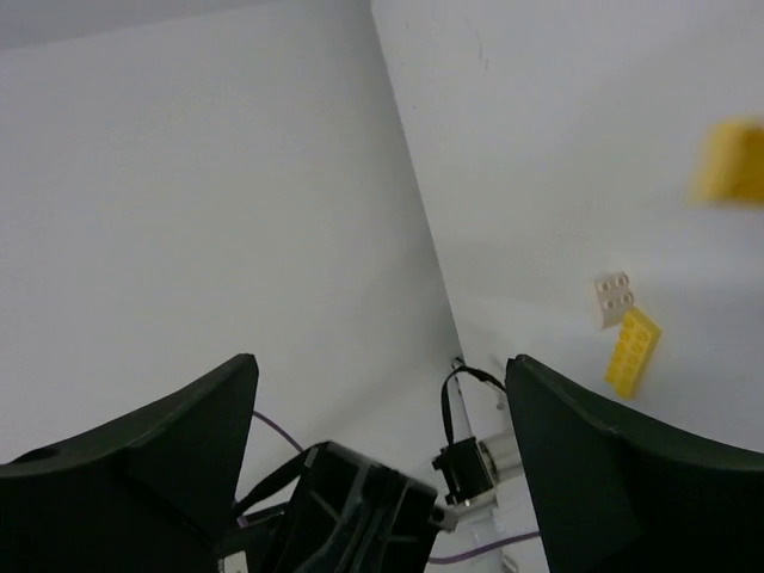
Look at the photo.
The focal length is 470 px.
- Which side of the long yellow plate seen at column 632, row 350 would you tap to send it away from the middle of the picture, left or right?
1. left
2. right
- 1.
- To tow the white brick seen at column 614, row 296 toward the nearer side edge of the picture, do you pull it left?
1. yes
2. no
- 2.
